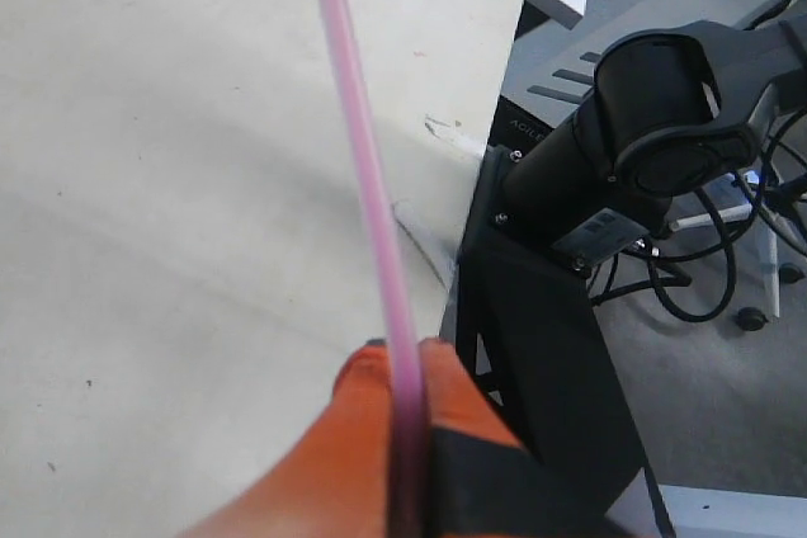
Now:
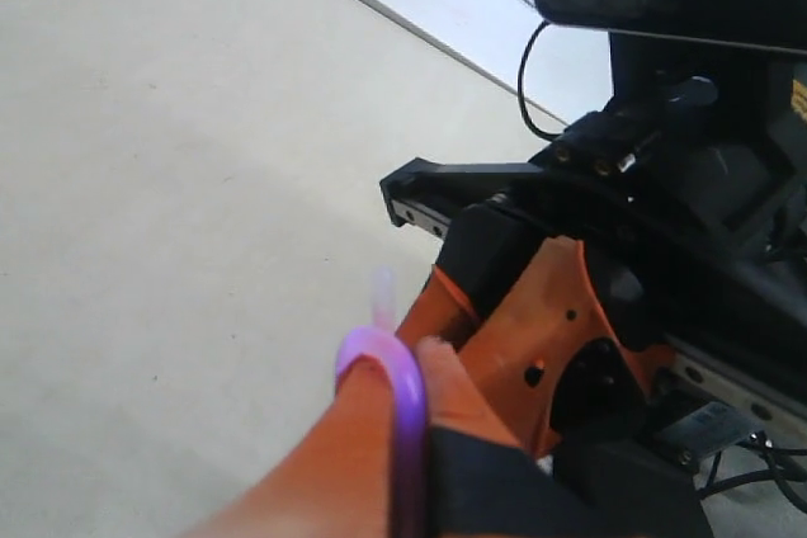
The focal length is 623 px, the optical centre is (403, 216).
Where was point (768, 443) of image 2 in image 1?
[654, 251]
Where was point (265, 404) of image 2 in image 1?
[168, 223]
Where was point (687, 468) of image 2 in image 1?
[579, 274]
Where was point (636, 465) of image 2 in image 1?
[532, 271]
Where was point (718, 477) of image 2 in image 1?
[615, 285]
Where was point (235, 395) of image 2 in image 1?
[136, 215]
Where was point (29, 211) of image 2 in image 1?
out of view
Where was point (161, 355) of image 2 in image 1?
[55, 179]
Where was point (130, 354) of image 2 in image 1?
[21, 177]
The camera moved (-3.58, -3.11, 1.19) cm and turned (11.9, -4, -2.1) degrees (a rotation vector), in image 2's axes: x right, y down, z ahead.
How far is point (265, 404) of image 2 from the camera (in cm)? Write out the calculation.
Match in image 1: (168, 223)
Lens distortion: small
With the camera's turn undone = (168, 223) rotated by (-11.9, 4, 2.1) degrees = (209, 345)
Disparity in y = 345 - 404 = -59 px
Pixels from centre = 345 - 216 = 129 px
Depth = (focal length * move down - pixels from centre * move ahead) / disparity = (623 * (-3.11) - 129 * 1.19) / (-59) = (-1937.53 - 153.51) / (-59) = -2091.04 / (-59) = 35.4 cm
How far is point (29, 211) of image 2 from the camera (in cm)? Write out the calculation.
Match in image 1: out of view, so can't triangulate
Estimated depth ~ 37.6 cm
